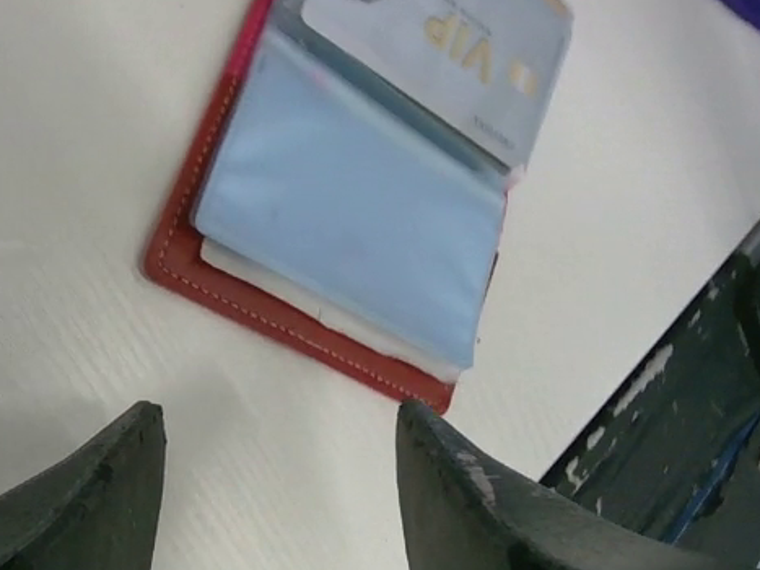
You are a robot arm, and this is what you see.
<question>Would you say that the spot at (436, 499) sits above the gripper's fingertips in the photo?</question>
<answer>No.</answer>
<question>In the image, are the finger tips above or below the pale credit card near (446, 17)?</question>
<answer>Below.</answer>
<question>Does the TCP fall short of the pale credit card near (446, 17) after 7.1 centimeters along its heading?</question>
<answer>Yes.</answer>
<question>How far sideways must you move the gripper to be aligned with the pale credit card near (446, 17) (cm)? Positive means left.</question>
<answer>-4.9</answer>
